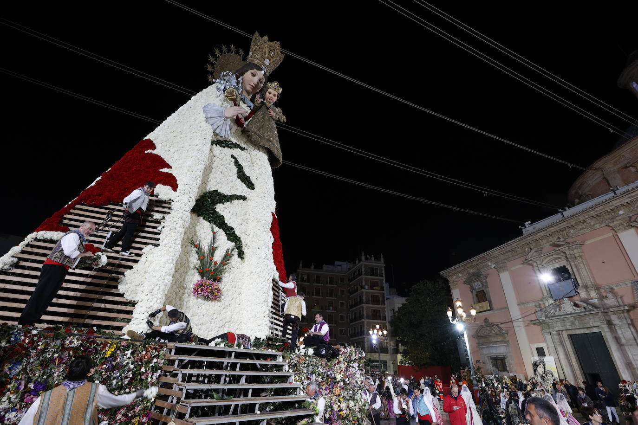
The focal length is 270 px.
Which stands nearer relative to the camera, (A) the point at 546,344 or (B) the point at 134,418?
(B) the point at 134,418

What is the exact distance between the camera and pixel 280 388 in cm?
485

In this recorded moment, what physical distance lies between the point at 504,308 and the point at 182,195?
2253cm

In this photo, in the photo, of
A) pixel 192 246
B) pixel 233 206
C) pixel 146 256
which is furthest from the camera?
pixel 233 206

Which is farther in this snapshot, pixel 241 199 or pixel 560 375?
pixel 560 375

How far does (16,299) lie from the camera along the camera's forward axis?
212 inches

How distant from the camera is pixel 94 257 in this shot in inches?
241

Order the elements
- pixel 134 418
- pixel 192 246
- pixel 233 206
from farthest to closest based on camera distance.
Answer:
pixel 233 206, pixel 192 246, pixel 134 418

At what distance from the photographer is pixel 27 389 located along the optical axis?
3578mm

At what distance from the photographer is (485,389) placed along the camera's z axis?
36.6 ft

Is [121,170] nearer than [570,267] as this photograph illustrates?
Yes

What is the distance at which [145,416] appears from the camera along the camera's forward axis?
392 centimetres

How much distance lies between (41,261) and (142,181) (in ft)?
9.86

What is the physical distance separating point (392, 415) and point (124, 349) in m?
13.0

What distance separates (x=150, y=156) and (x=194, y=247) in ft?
10.5

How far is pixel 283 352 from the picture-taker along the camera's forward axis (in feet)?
22.0

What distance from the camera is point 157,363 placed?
437 centimetres

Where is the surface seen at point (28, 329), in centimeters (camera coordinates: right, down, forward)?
(-393, 158, 370)

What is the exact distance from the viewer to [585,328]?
50.7ft

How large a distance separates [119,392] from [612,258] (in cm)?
2216

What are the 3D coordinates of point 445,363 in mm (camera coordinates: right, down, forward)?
(11021, 13165, 23859)

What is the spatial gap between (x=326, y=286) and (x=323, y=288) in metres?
0.60

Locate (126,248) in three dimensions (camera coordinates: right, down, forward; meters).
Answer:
(-4.68, 0.89, 6.66)
